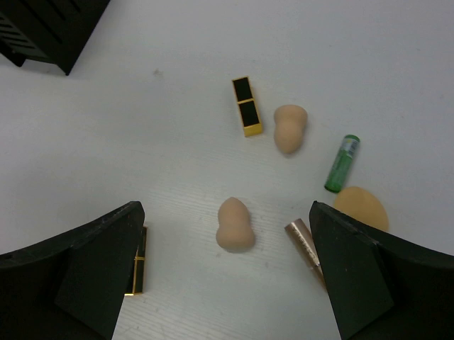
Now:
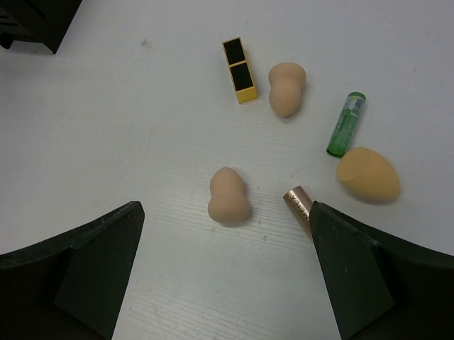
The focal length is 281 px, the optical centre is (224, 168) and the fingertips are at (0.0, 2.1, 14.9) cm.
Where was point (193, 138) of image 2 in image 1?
[201, 167]
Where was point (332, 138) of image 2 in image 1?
[329, 176]
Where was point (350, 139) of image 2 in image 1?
[346, 177]
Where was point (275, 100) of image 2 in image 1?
[280, 139]
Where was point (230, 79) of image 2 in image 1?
[238, 115]
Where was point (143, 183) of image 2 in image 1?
[153, 207]
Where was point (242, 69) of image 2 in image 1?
[249, 106]
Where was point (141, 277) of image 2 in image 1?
[149, 297]
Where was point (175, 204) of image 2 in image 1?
[183, 229]
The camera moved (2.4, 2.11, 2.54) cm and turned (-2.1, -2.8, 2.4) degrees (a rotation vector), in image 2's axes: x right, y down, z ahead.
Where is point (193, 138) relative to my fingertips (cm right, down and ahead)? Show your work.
Match in image 1: (201, 167)
Lens distortion: small
Without the rotation = (201, 167) rotated by (2.1, 2.8, -2.4) degrees = (215, 157)
Parallax in x = 215 - 193 = 22 px
Pixels from centre = 215 - 224 = -9 px
Depth = (focal length * move right - pixels from centre * move ahead) / parallax = (281 * 2.4 - (-9) * 2.54) / 22 = (674.4 - (-22.86)) / 22 = 697.26 / 22 = 31.7 cm
Right of the camera = (x - centre x) * depth / focal length = (193 - 224) * 31.7 / 281 = -3.5 cm
Down from the camera = (y - centre y) * depth / focal length = (138 - 168) * 31.7 / 281 = -3.4 cm
Offset = (right, down, depth) - fingertips = (-3.5, -3.4, 31.7) - (0.0, 2.1, 14.9) = (-3.5, -5.5, 16.8) cm
Is that point where the fingertips would close? no
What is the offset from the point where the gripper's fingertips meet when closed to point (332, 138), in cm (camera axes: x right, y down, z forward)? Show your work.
Match in image 1: (329, 176)
Lens distortion: small
Without the rotation = (329, 176) rotated by (2.1, 2.8, -2.4) degrees = (345, 161)
Parallax in y = 161 - 138 = 23 px
Pixels from centre = 161 - 168 = -7 px
Depth = (focal length * move down - pixels from centre * move ahead) / parallax = (281 * 2.11 - (-7) * 2.54) / 23 = (592.91 - (-17.78)) / 23 = 610.69 / 23 = 26.6 cm
Right of the camera = (x - centre x) * depth / focal length = (332 - 224) * 26.6 / 281 = 10.2 cm
Down from the camera = (y - centre y) * depth / focal length = (138 - 168) * 26.6 / 281 = -2.8 cm
Offset = (right, down, depth) - fingertips = (10.2, -2.8, 26.6) - (0.0, 2.1, 14.9) = (10.2, -4.9, 11.7) cm
Is that point where the fingertips would close? no
